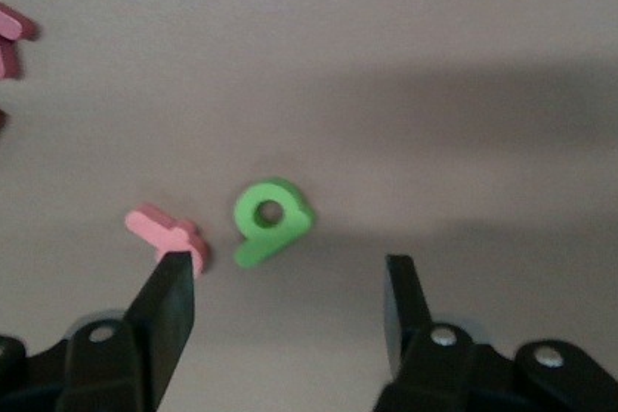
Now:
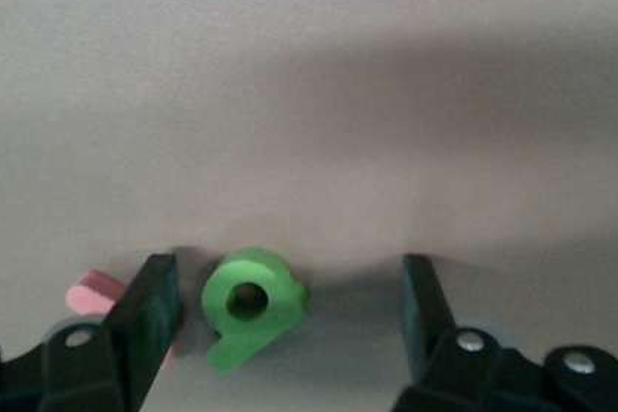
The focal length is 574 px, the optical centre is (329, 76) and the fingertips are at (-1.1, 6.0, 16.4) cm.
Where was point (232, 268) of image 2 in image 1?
[258, 189]
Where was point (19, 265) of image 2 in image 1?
[93, 182]
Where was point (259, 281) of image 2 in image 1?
[278, 199]
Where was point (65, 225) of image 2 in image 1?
[131, 153]
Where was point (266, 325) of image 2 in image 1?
[282, 232]
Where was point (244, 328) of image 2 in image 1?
[265, 234]
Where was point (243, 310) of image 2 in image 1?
[265, 221]
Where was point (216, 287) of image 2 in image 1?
[245, 202]
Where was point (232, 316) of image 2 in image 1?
[256, 225]
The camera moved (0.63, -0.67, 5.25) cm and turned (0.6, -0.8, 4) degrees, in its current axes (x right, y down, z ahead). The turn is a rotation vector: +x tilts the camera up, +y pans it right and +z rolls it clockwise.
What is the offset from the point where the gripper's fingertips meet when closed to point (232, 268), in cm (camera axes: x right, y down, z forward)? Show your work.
Same point in image 1: (258, 189)
Lens distortion: small
Without the rotation = (258, 189) rotated by (-0.6, 0.8, -4) degrees = (274, 199)
Shift in y = 199 - 268 = -69 px
Pixels from centre = 199 - 76 = 123 px
Depth = (focal length * move down - pixels from centre * move ahead) / shift = (574 * (-0.67) - 123 * 5.25) / (-69) = (-384.58 - 645.75) / (-69) = -1030.33 / (-69) = 14.9 cm
Right of the camera = (x - centre x) * depth / focal length = (232 - 329) * 14.9 / 574 = -2.5 cm
Down from the camera = (y - centre y) * depth / focal length = (268 - 76) * 14.9 / 574 = 5.0 cm
Offset = (right, down, depth) - fingertips = (-2.5, 5.0, 14.9) - (-1.1, 6.0, 16.4) = (-1.4, -1.0, -1.5) cm
Would the fingertips close on that exact spot? maybe
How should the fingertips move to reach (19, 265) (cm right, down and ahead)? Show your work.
Same point in image 1: (93, 182)
Lens distortion: small
Without the rotation = (93, 182) rotated by (-0.6, 0.8, -4) degrees = (110, 204)
Shift in x = 110 - 19 = 91 px
Pixels from centre = 110 - 329 = -219 px
Depth = (focal length * move right - pixels from centre * move ahead) / shift = (574 * 0.63 - (-219) * 5.25) / 91 = (361.62 - (-1149.75)) / 91 = 1511.37 / 91 = 16.6 cm
Right of the camera = (x - centre x) * depth / focal length = (19 - 329) * 16.6 / 574 = -9.0 cm
Down from the camera = (y - centre y) * depth / focal length = (265 - 76) * 16.6 / 574 = 5.5 cm
Offset = (right, down, depth) - fingertips = (-9.0, 5.5, 16.6) - (-1.1, 6.0, 16.4) = (-7.9, -0.5, 0.2) cm
Would the fingertips close on that exact spot? no
